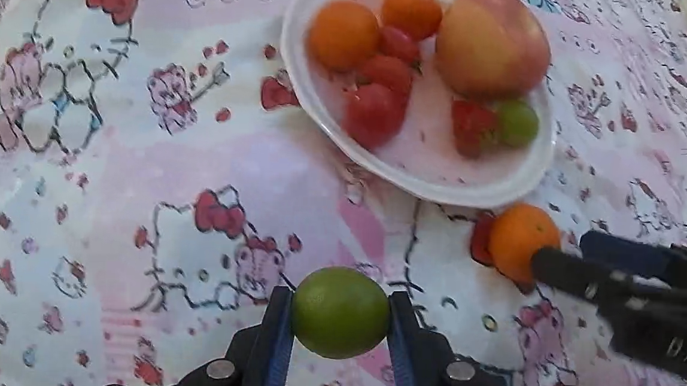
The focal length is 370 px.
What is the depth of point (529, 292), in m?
0.194
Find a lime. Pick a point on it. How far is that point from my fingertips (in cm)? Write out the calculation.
Where the fingertips would meet: pixel (337, 303), depth ≈ 13.1 cm
Lime: pixel (340, 312), depth ≈ 10.7 cm
Ahead = object depth − fingertip depth = 10.7 − 13.1 = -2.4 cm
Right of the fingertips ≈ 0.1 cm
Down from the fingertips ≈ -0.3 cm
Distance = √(ahead² + right² + down²) = √((-2.4)² + 0.1² + (-0.3)²) = 2.4 cm
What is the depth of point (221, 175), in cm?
16.6
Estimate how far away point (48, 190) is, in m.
0.141
